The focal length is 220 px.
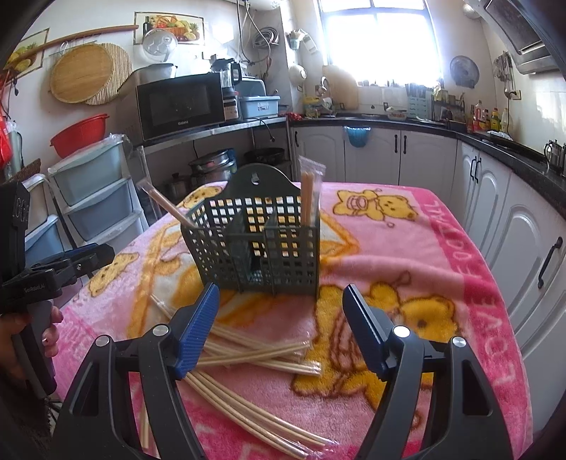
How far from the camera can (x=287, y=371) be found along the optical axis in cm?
19.4

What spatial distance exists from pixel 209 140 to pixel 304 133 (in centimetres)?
71.0

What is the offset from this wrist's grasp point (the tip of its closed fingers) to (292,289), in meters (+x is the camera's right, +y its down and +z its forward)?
(0.015, 0.041, 0.159)

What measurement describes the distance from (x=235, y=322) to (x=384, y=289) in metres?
0.21

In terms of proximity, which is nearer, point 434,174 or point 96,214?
point 96,214

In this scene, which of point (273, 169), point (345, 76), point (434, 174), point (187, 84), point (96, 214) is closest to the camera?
point (273, 169)

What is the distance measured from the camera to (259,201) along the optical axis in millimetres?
306

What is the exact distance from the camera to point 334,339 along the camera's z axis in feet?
0.73

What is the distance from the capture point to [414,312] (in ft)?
0.75

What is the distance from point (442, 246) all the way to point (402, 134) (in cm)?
118.9

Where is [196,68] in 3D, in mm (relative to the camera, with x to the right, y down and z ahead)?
(-594, -1154, 1112)

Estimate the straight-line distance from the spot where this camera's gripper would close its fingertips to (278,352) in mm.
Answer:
123

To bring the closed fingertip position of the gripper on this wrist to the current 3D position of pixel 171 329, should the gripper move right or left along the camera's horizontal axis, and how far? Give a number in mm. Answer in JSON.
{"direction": "left", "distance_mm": 45}

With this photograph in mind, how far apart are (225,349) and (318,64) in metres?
2.29

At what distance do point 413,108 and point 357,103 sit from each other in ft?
1.75

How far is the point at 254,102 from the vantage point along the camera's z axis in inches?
49.79

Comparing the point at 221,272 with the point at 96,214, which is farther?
the point at 96,214

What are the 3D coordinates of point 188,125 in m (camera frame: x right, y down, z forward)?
(-0.407, -0.472, 0.806)

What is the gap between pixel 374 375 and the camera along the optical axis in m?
0.17

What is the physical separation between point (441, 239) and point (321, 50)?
215.8 centimetres

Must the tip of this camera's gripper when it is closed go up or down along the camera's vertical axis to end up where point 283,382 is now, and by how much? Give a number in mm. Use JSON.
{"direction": "down", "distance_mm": 117}

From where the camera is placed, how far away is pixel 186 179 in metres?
1.16

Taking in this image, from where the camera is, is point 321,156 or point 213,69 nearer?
point 213,69

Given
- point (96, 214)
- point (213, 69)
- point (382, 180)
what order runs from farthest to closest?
point (382, 180)
point (213, 69)
point (96, 214)

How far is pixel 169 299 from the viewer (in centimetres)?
30.2

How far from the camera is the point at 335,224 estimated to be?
1.442 feet

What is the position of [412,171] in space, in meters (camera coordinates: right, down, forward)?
(0.908, -0.424, 1.256)
